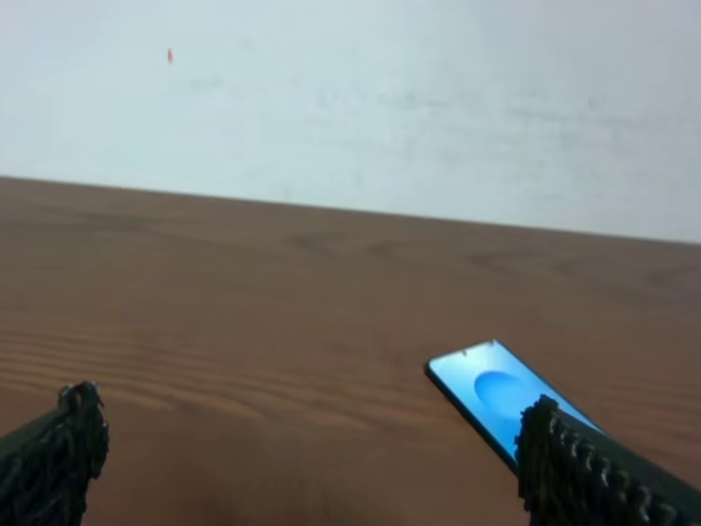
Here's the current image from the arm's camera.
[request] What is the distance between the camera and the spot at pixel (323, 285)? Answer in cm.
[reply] It's 45.3 cm away.
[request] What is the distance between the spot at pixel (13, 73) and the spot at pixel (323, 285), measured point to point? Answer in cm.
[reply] Straight line: 45.6 cm.
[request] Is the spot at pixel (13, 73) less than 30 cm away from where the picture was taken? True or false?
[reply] False
